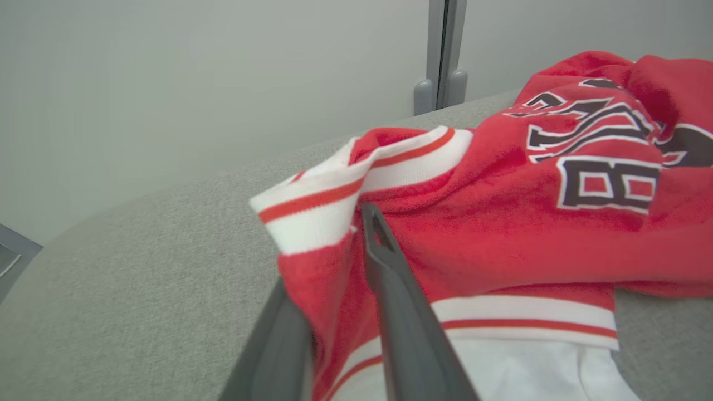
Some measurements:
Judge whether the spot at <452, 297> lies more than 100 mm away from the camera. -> yes
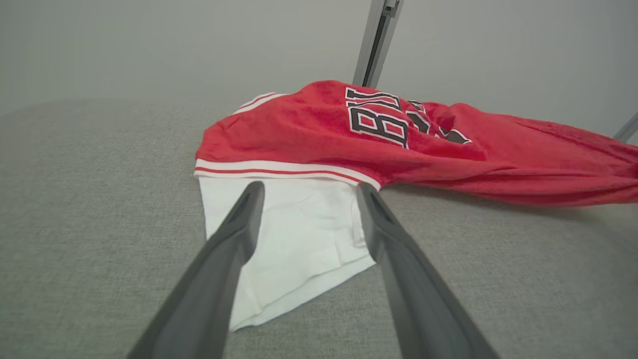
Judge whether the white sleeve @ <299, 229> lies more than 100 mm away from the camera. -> yes
